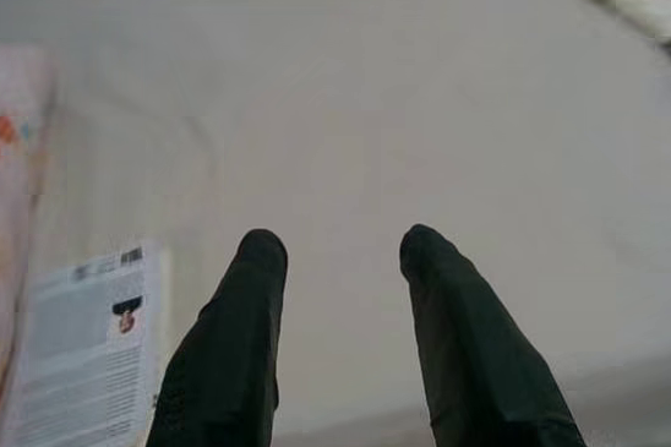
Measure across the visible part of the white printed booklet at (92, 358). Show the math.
Actual size ≈ 11.9 cm
Edge pixels: (21, 345), (157, 371)
Apparent size = √((157 - 21)² + (371 - 345)²) = 138 px
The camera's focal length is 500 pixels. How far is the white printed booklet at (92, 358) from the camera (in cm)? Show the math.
Depth = focal length · actual size / apparent size = 500 · 11.9 / 138 = 43.1 cm
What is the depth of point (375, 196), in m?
0.55
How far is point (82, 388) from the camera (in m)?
0.39
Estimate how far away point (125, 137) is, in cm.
60.9
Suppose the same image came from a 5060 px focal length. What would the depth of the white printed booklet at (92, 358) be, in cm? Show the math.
Depth = focal length · actual size / apparent size = 5060 · 11.9 / 138 = 436.3 cm
